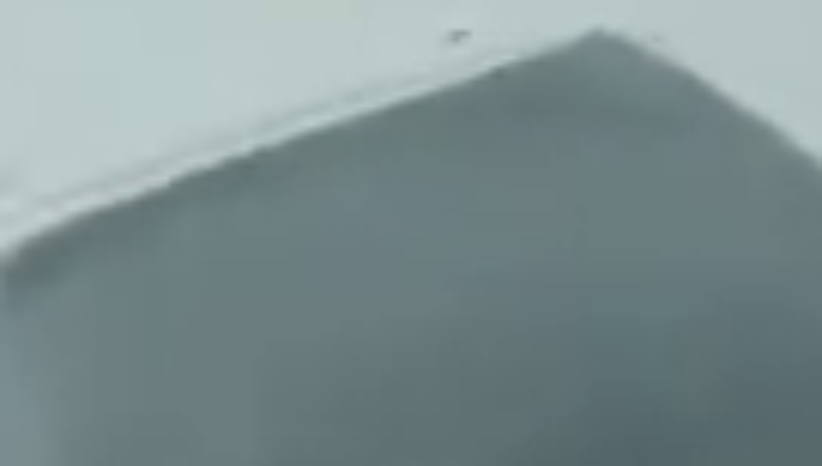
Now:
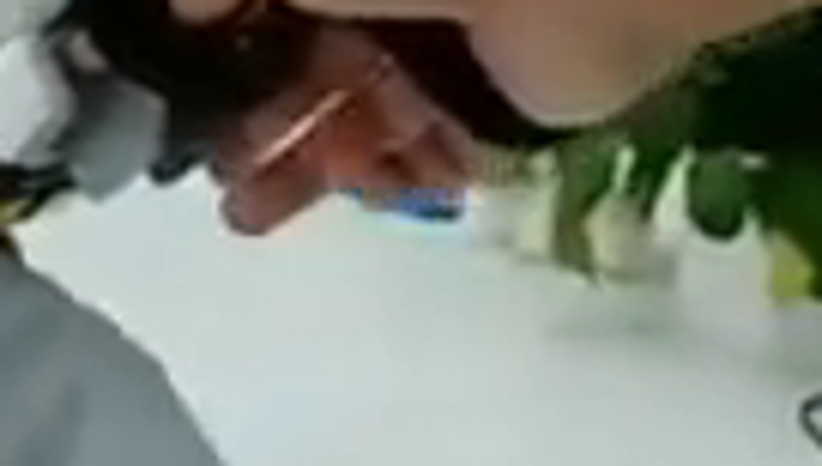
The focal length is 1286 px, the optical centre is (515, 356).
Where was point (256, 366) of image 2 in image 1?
out of view
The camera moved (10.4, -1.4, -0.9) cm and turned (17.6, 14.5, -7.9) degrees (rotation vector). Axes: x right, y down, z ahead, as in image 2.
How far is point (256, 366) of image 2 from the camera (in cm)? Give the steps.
In image 1: out of view, so can't triangulate
Estimated depth ≈ 67.4 cm
